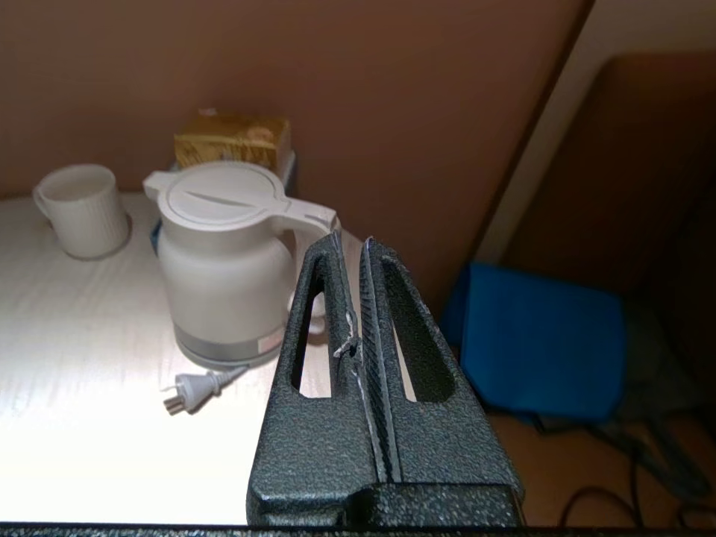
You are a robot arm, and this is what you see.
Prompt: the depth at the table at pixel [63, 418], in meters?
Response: 0.453 meters

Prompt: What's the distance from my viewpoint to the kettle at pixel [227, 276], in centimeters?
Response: 41.0 centimeters

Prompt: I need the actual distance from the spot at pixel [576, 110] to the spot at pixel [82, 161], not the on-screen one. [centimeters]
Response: 74.0 centimeters

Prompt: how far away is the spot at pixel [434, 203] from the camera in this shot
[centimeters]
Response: 86.0 centimeters

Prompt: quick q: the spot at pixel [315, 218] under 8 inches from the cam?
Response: No

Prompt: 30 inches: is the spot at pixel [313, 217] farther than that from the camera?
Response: No

